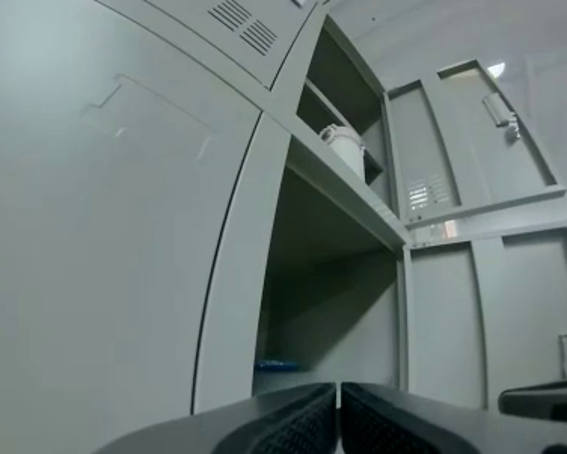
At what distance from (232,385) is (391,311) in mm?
320

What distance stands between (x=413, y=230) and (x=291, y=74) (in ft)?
0.925

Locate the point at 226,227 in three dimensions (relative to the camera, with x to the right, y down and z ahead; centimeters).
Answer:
(-3.1, 0.0, 12.6)

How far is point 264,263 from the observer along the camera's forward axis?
0.134 metres

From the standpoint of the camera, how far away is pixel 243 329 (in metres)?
0.111

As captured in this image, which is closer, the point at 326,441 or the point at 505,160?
the point at 326,441

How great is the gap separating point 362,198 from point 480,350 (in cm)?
24.6

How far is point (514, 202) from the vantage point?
0.223 m

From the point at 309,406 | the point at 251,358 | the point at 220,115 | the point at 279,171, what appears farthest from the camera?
the point at 279,171

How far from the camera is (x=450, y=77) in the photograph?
1.373 feet

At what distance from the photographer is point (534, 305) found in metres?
0.165

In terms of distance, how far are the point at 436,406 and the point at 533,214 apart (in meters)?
0.334

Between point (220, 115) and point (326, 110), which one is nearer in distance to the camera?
point (220, 115)

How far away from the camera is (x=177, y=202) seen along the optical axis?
0.112m

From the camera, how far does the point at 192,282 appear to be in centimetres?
10.4

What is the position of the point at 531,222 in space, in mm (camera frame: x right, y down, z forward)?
(334, -23, 203)

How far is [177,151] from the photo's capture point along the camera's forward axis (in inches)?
4.70

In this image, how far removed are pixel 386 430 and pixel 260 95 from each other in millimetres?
222

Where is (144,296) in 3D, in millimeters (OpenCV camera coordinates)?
(-59, 26, 88)

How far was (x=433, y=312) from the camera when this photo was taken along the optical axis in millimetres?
256

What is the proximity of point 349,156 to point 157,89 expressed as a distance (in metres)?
0.249

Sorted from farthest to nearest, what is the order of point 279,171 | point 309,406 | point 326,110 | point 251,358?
point 326,110, point 279,171, point 251,358, point 309,406

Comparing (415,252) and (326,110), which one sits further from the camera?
(326,110)
